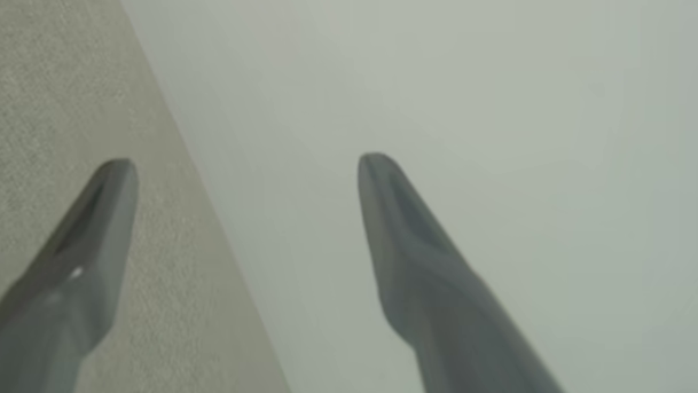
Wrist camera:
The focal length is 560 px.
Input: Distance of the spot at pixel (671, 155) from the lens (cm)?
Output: 67.4 cm, roughly.
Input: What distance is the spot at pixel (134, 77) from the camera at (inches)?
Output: I'd say 13.9 in.
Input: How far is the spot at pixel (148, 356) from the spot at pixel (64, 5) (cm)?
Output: 19.4 cm
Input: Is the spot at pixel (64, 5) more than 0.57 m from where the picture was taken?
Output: no
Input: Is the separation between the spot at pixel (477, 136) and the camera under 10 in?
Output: no
